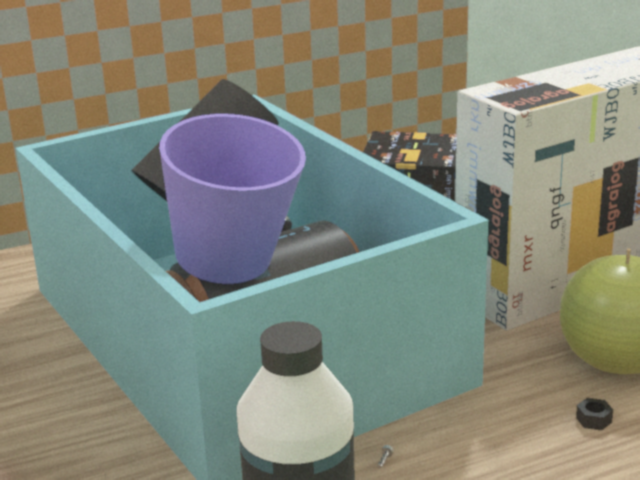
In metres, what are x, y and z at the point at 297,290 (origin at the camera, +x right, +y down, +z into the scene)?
(-0.013, 0.028, 0.614)

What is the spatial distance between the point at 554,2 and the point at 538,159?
2.855 meters

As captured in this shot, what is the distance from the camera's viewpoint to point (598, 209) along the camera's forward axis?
0.791 metres

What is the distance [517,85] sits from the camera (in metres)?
0.767

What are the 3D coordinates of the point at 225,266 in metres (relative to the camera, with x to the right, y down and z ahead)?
(-0.058, 0.016, 0.681)

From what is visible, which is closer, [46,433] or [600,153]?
[46,433]

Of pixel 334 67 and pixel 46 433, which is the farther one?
pixel 334 67

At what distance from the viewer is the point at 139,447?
0.679m

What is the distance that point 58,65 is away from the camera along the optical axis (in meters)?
1.122

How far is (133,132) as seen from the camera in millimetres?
851

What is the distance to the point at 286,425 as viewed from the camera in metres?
0.527

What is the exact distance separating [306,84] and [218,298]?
0.684m

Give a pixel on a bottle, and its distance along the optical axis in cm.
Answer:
[295, 412], 52.7 cm

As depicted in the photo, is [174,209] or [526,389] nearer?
[174,209]

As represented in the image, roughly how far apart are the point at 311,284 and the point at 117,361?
17.8cm

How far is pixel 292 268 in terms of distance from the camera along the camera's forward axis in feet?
2.359

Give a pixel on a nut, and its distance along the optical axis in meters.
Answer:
(594, 414), 0.675 meters

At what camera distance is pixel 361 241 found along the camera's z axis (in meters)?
0.797

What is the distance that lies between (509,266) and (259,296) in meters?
0.231
